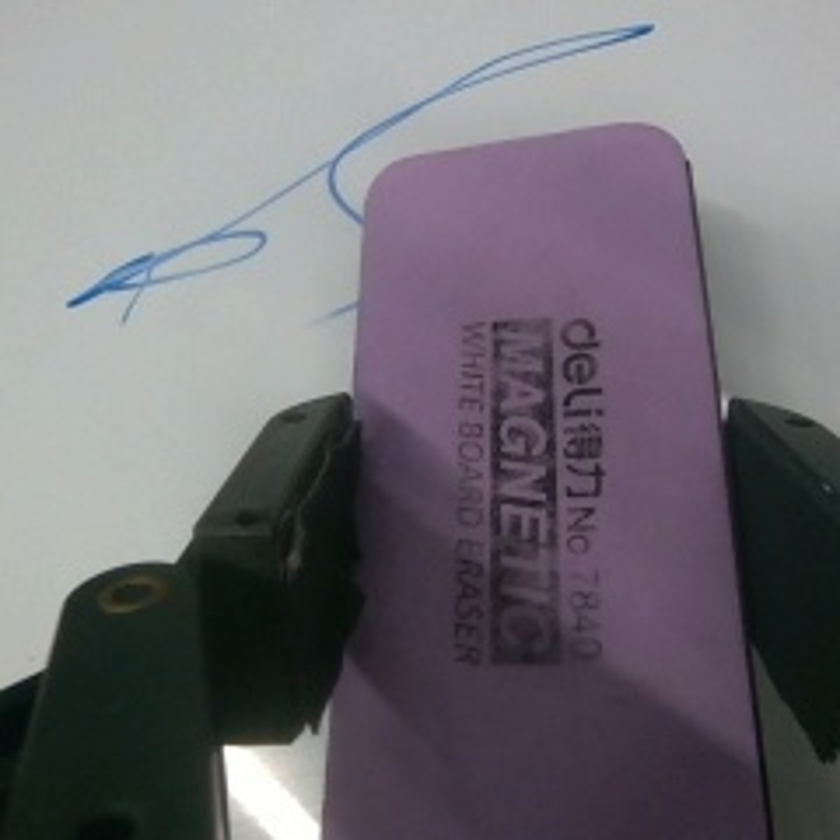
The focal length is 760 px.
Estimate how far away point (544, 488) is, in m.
0.085
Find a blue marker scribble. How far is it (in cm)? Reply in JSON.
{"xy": [232, 236], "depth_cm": 16.2}
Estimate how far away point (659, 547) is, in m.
0.080
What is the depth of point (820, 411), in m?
0.123
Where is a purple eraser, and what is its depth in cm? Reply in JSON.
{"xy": [540, 715], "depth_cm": 7.7}
